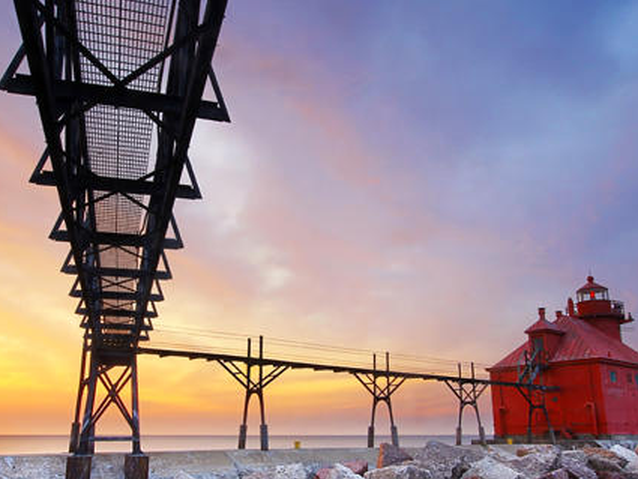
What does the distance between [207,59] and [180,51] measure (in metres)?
1.48

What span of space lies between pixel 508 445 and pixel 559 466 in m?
7.35

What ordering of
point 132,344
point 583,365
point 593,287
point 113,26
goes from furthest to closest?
point 593,287, point 583,365, point 132,344, point 113,26

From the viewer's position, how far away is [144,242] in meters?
8.79

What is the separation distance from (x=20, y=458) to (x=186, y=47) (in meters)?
12.0

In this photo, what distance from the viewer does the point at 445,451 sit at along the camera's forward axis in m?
16.6

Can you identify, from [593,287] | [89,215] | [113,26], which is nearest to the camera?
[113,26]

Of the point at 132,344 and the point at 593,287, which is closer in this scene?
the point at 132,344

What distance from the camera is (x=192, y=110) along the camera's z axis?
5.15 m

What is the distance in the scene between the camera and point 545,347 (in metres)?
32.1

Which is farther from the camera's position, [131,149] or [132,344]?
[132,344]

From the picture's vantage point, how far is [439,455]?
53.6 feet

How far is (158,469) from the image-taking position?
1374 centimetres

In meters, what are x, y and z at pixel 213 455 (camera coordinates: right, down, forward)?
(-3.13, 6.40, 15.08)

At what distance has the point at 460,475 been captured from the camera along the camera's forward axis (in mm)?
16189

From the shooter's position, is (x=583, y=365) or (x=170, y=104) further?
(x=583, y=365)

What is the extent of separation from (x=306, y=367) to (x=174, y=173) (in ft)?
52.3

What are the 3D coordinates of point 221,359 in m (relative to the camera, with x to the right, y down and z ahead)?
(-3.49, 4.28, 18.31)

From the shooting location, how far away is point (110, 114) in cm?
646

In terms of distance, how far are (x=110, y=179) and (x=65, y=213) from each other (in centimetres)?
81

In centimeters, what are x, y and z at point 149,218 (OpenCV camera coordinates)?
(-287, -33, 884)

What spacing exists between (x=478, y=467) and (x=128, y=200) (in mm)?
13968

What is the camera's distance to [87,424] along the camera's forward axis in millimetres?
12570
